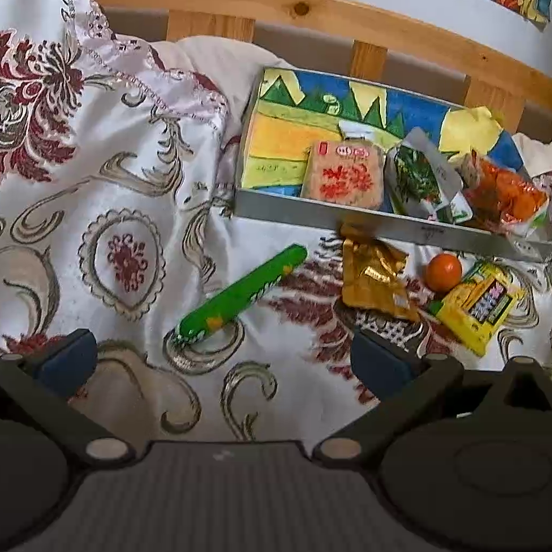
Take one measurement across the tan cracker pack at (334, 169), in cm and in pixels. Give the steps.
True size ≈ 7.6 cm
Edges: (307, 165), (383, 177)
Size in pixels = √((383 - 307)² + (177 - 165)²) = 77 px
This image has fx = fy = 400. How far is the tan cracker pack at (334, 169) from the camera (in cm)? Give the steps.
Distance from the camera = focal length × true size / size in pixels = 400 × 7.6 / 77 = 39.5 cm
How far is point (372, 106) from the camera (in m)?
0.495
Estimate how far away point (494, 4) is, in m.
0.461
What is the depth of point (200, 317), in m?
0.233
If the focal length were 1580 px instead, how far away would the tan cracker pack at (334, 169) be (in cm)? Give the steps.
Distance from the camera = focal length × true size / size in pixels = 1580 × 7.6 / 77 = 155.9 cm
